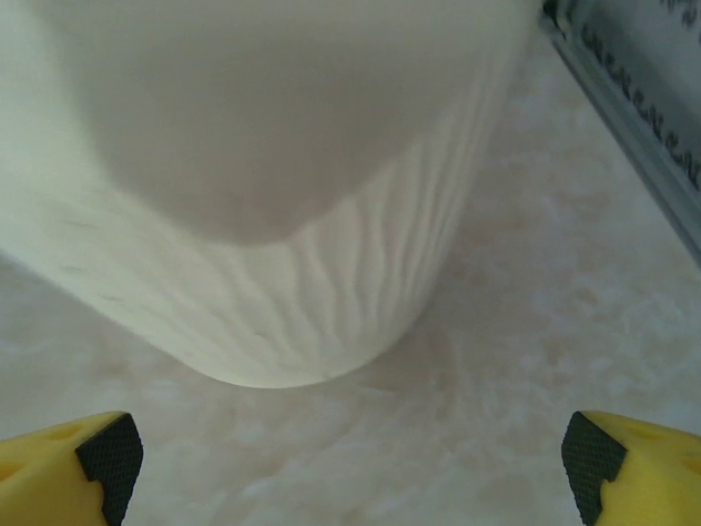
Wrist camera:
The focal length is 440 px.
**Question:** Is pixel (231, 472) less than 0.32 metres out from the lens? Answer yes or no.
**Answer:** yes

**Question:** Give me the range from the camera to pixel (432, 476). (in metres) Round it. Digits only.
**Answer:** 0.23

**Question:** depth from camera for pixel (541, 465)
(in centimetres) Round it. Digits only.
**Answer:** 23

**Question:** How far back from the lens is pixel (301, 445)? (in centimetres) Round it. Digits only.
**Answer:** 24

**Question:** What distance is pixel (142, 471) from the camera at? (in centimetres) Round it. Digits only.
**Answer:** 24

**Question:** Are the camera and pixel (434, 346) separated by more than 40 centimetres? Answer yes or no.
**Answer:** no

